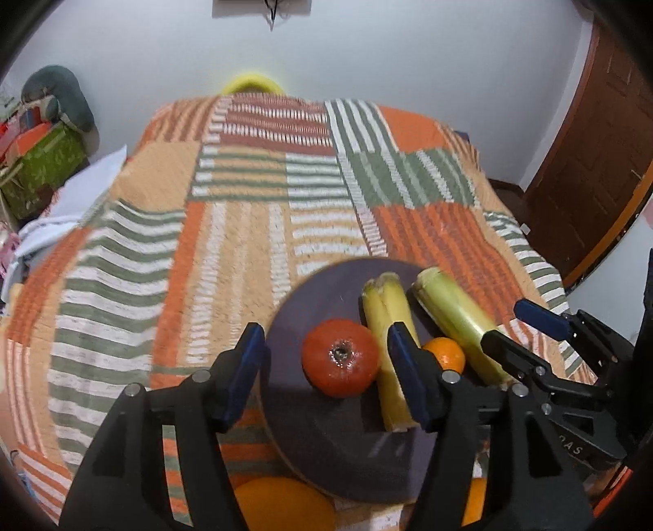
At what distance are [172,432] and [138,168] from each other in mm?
306

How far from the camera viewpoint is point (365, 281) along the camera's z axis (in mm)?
198

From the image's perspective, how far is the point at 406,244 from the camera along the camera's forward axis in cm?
26.5

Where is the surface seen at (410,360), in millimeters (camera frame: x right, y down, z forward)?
(31, 36, 86)

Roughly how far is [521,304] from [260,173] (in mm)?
319

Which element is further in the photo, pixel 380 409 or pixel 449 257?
pixel 449 257

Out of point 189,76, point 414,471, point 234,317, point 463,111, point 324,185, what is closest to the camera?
point 414,471

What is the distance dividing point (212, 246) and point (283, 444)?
0.605ft

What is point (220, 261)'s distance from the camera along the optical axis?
21.7 cm

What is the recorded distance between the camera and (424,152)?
36.9cm

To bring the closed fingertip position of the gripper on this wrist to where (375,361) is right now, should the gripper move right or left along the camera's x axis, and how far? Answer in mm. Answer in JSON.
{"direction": "right", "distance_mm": 28}

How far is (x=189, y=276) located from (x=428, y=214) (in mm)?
283

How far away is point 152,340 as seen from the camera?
0.149 metres

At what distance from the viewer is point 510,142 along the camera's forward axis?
4.223 feet

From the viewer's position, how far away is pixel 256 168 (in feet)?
0.992

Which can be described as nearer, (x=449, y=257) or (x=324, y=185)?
(x=449, y=257)

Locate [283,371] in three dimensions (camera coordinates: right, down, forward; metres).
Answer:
(-0.028, 0.068, 0.147)

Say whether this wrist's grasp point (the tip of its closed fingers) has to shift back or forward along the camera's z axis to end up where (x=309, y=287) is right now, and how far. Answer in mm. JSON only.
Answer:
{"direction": "forward", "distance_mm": 51}

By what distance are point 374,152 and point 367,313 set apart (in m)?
0.291

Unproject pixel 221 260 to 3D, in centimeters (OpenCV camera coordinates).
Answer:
(-9.8, -0.3, 21.7)

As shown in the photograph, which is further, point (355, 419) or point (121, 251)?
point (121, 251)

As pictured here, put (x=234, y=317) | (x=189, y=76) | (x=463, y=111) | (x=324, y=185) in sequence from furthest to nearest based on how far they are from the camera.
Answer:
(x=463, y=111) > (x=189, y=76) > (x=324, y=185) > (x=234, y=317)

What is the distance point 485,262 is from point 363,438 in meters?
0.241

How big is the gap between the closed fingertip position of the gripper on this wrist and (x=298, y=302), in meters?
0.048

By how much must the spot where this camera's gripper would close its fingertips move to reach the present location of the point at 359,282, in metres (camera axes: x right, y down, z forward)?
(0.025, -0.020, 0.066)

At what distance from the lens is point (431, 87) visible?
3.249ft

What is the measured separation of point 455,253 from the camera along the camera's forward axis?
0.863 ft
